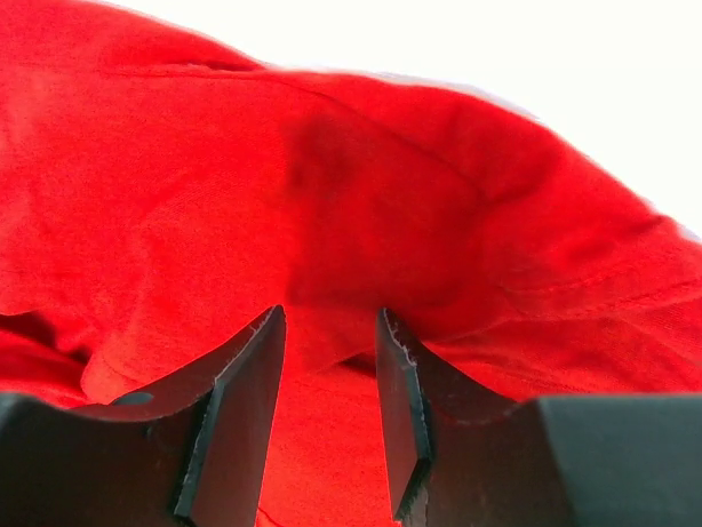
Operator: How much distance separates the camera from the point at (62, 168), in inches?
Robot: 5.6 in
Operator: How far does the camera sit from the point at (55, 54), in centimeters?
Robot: 12.6 cm
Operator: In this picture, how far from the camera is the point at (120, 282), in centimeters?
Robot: 16.2 cm
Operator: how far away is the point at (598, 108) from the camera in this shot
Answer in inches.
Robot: 3.9 in
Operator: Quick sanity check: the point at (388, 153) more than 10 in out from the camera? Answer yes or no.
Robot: No
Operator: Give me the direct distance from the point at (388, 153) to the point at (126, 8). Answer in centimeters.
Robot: 8.2 cm
